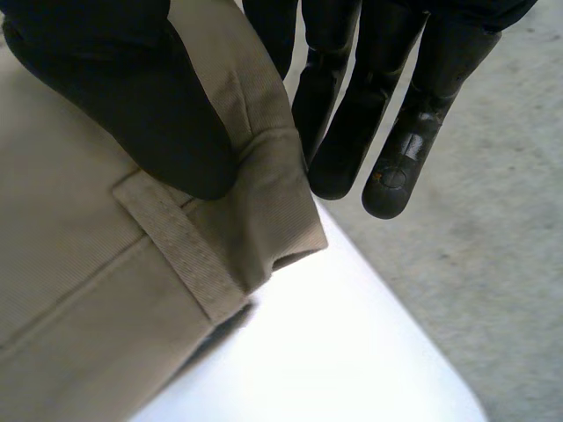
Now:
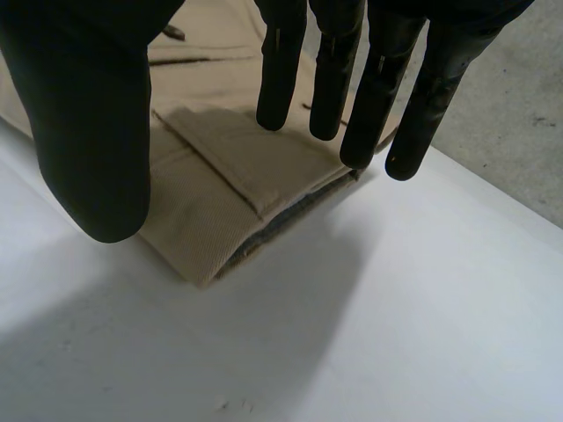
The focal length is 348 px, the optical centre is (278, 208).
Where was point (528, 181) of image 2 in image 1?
[424, 303]
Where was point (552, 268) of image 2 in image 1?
[416, 394]
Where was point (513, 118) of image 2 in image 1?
[425, 247]
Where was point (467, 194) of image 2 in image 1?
[368, 307]
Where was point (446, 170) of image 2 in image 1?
[358, 278]
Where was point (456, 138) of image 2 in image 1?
[377, 248]
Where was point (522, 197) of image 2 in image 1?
[416, 315]
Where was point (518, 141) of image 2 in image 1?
[425, 267]
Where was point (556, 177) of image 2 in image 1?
[445, 307]
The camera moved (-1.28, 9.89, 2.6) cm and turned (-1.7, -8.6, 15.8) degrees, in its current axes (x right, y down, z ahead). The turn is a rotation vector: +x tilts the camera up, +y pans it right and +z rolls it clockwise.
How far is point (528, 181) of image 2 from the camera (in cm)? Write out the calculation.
Match in image 1: (424, 303)
Lens distortion: small
Without the rotation = (424, 303) rotated by (1.7, 8.6, -15.8) degrees = (510, 246)
Disparity in y = 246 - 181 = 65 px
Pixels from centre = 246 - 208 = 38 px
Depth = (focal length × move down - pixels from centre × move ahead) / disparity = (348 × 9.89 - 38 × 2.6) / 65 = (3441.72 - 98.8) / 65 = 3342.92 / 65 = 51.4 cm
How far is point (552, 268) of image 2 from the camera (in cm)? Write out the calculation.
Match in image 1: (416, 394)
Lens distortion: small
Without the rotation = (416, 394) rotated by (1.7, 8.6, -15.8) degrees = (527, 341)
Disparity in y = 341 - 268 = 73 px
Pixels from centre = 341 - 208 = 133 px
Depth = (focal length × move down - pixels from centre × move ahead) / disparity = (348 × 9.89 - 133 × 2.6) / 73 = (3441.72 - 345.8) / 73 = 3095.92 / 73 = 42.4 cm
